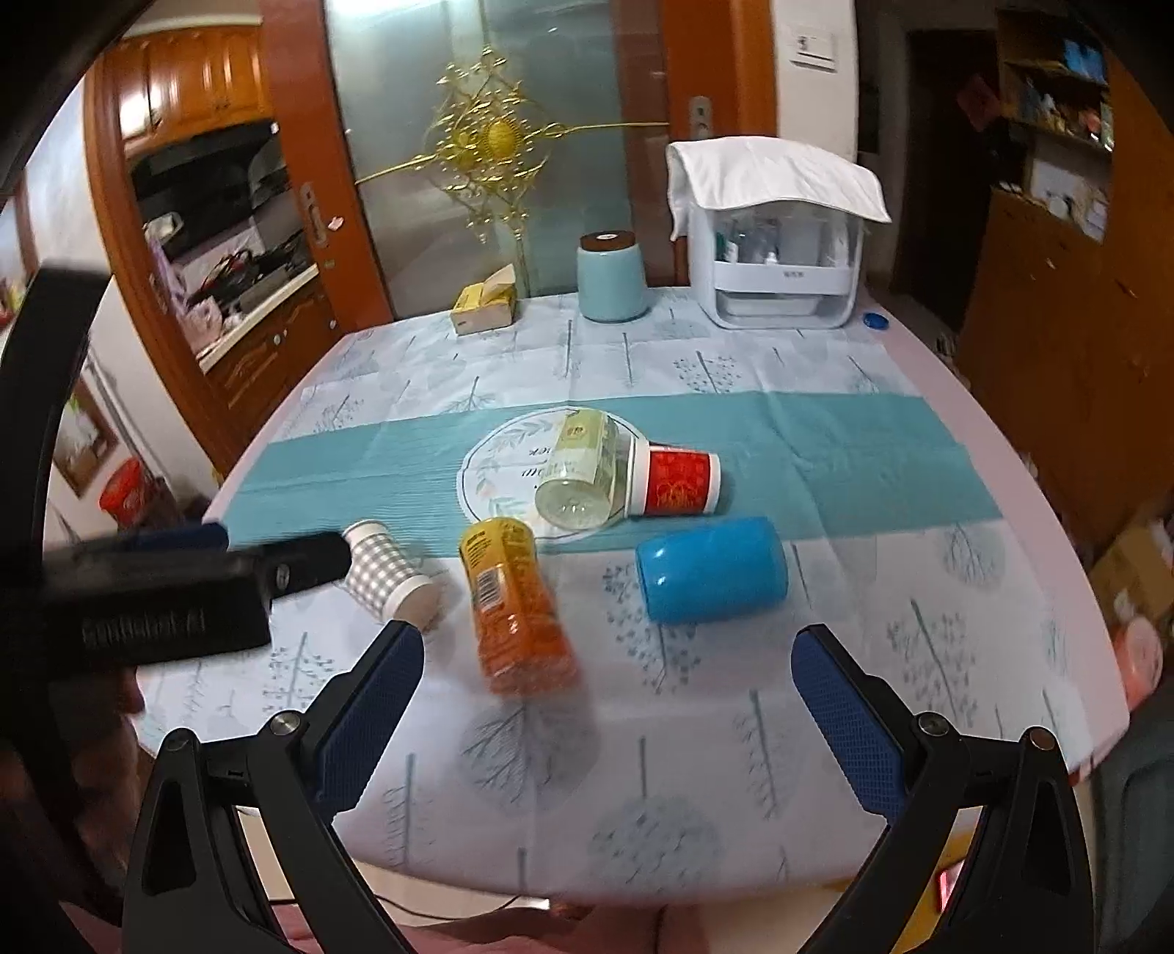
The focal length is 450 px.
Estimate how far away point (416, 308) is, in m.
0.866
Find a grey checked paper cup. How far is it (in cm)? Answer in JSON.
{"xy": [387, 569], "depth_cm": 33.3}
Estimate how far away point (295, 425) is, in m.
0.621
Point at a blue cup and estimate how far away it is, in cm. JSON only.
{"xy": [712, 569], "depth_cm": 31.2}
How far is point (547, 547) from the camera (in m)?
0.410
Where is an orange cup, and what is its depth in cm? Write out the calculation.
Position in the image: (519, 605)
Opposite edges: (473, 620), (551, 594)
Size in the image = √((551 − 473)² + (620 − 594)²) = 82 px
Physical size ≈ 6.0 cm
Distance from the camera = focal length × physical size ÷ size in the image = 450 × 6.0 ÷ 82 = 32.9 cm
